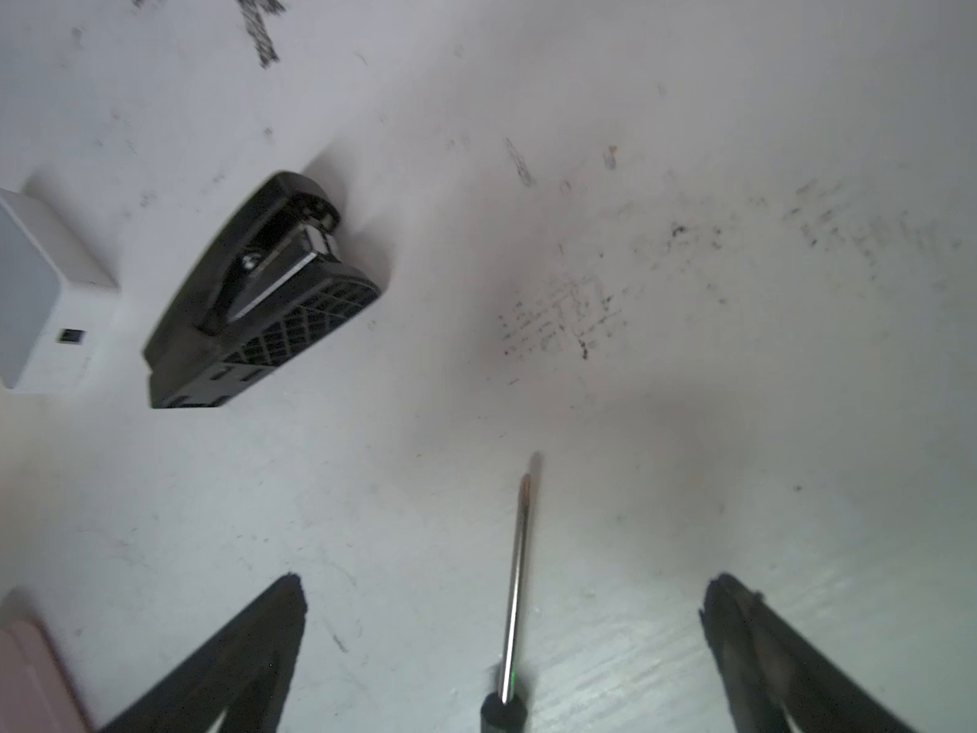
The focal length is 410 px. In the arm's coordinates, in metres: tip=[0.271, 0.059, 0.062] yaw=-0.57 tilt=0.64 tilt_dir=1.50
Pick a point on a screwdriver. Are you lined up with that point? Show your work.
Screwdriver: pixel (503, 708)
Spot straight below the gripper: (552, 527)
Error right in the image ≈ -0.017 m
Error up in the image ≈ -0.057 m
Image right, in the arm's axes = (cos(yaw), sin(yaw)) = (cos(-0.57), sin(-0.57)) = (0.842, -0.540)
Image up, in the arm's axes = (-sin(yaw), cos(yaw)) = (0.540, 0.842)
Move = error right × image right + error up × image up = -0.017 × (0.842, -0.540) + (-0.057) × (0.540, 0.842) = (-0.045, -0.039) m
New position = tip + move = (0.271, 0.059) + (-0.045, -0.039) = (0.226, 0.020) m
Length of the move = √((-0.045)² + (-0.039)²) = 0.060 m
Lined up (within 0.02 m)? 0.060 ≥ 0.02, so no
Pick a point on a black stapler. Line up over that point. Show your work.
Black stapler: pixel (267, 294)
Spot straight below the gripper: (552, 527)
Error right in the image ≈ -0.106 m
Error up in the image ≈ 0.080 m
Image right, in the arm's axes = (cos(yaw), sin(yaw)) = (cos(-0.57), sin(-0.57)) = (0.842, -0.540)
Image up, in the arm's axes = (-sin(yaw), cos(yaw)) = (0.540, 0.842)
Move = error right × image right + error up × image up = -0.106 × (0.842, -0.540) + 0.080 × (0.540, 0.842) = (-0.046, 0.125) m
New position = tip + move = (0.271, 0.059) + (-0.046, 0.125) = (0.225, 0.184) m
Length of the move = √((-0.046)² + 0.125²) = 0.133 m
Already lined up (within 0.02 m)? 0.133 ≥ 0.02, so no
